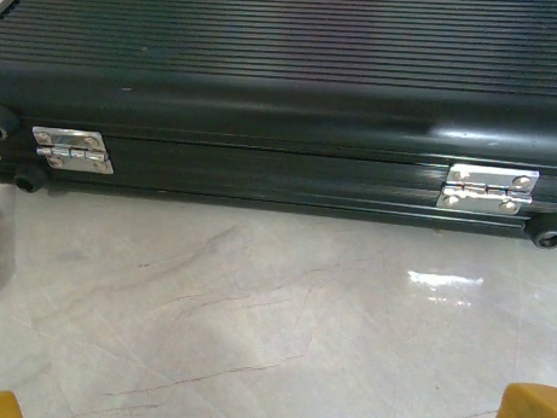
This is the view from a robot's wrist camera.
How far from the case seen at x=292, y=54 is the surface at x=256, y=236? Use a full sentence.
Answer: Taking depth into account, the surface at x=256, y=236 and the case seen at x=292, y=54 are 79 mm apart.
How far from the surface at x=127, y=172 is the surface at x=58, y=387? Use a full sentence.
Answer: Taking depth into account, the surface at x=58, y=387 and the surface at x=127, y=172 are 95 mm apart.
How far from the surface at x=177, y=178 is the surface at x=503, y=70? Use a full sentence.
Answer: Taking depth into account, the surface at x=503, y=70 and the surface at x=177, y=178 are 141 mm apart.
How far from the surface at x=540, y=225 is the surface at x=231, y=40? Use a full sentence.
Answer: Taking depth into account, the surface at x=231, y=40 and the surface at x=540, y=225 are 150 mm apart.
Depth reading at the case seen at x=292, y=54? Use a full sentence.
Answer: The photo places the case seen at x=292, y=54 at a depth of 202 mm.
Tell me how far into the scene the surface at x=58, y=387 sits, measured from the camera. Use a full sentence.
Answer: From the viewpoint of this photo, the surface at x=58, y=387 is 166 mm away.
Estimate the camera's range to the surface at x=540, y=225. Use a full sentence.
Answer: Along the camera's viewing axis, the surface at x=540, y=225 is 197 mm out.
